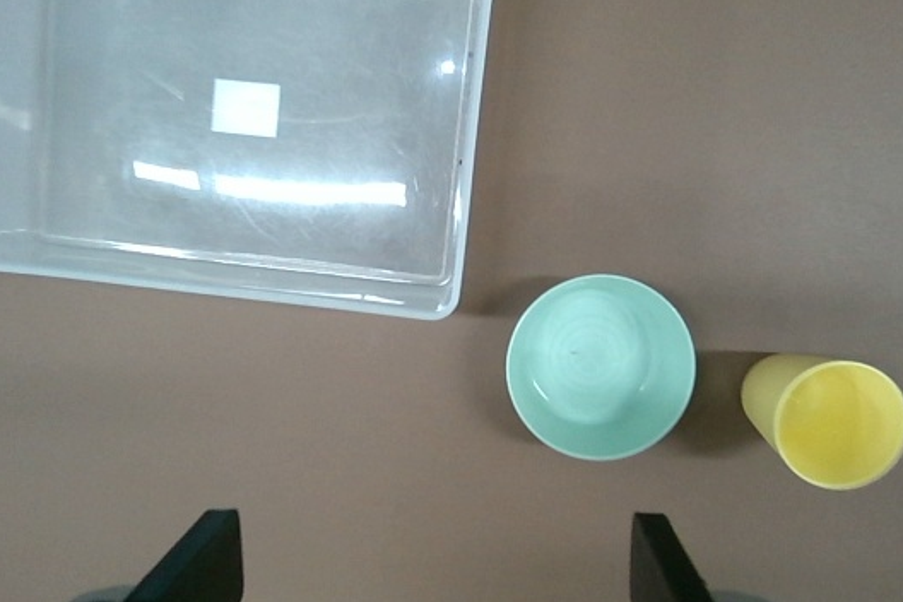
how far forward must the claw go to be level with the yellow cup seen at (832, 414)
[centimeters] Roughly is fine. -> ~27 cm
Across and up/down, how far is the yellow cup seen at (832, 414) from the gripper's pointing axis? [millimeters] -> right: 244 mm, then down: 36 mm
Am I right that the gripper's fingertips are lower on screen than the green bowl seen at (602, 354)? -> yes
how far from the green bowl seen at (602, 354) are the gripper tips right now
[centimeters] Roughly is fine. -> ~31 cm
